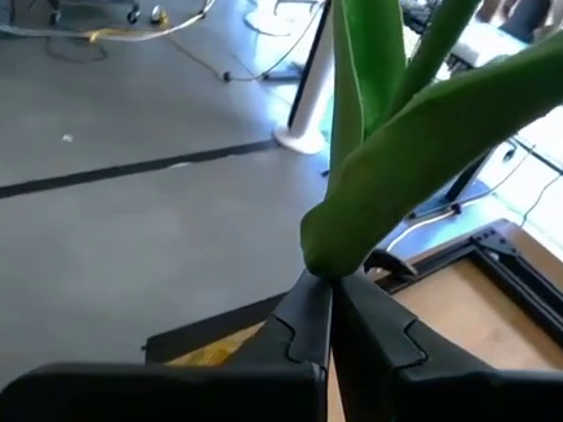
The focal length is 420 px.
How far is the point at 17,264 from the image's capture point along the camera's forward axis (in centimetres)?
136.0

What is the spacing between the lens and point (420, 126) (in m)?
0.08

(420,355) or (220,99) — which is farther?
(220,99)

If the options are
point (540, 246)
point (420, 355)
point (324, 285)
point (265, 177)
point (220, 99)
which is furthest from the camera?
point (220, 99)

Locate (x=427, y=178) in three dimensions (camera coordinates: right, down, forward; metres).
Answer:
(0.028, -0.006, 0.080)

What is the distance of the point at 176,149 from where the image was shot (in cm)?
202.6

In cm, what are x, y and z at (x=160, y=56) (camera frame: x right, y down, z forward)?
(-77.5, -99.0, 268.3)

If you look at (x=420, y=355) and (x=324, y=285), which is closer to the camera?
(x=420, y=355)

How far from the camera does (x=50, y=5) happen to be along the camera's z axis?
2791mm

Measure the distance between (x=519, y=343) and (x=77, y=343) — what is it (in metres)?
1.16

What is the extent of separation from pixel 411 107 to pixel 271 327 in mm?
47

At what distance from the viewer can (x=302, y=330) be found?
0.07 m

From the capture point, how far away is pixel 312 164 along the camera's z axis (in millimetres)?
2229

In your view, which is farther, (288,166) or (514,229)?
(288,166)

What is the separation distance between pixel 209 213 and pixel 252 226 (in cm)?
18.8

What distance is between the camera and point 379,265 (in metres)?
0.53

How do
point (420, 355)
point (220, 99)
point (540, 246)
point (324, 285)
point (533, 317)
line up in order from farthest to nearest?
point (220, 99) → point (540, 246) → point (533, 317) → point (324, 285) → point (420, 355)

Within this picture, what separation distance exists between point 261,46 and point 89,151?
184.0 centimetres

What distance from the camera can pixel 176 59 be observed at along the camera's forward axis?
2708 mm

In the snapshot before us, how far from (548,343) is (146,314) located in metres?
1.14

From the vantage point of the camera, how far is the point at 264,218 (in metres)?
1.83

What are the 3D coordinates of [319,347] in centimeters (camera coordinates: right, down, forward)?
(0.6, 2.1, 6.5)

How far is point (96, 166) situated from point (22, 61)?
0.95m
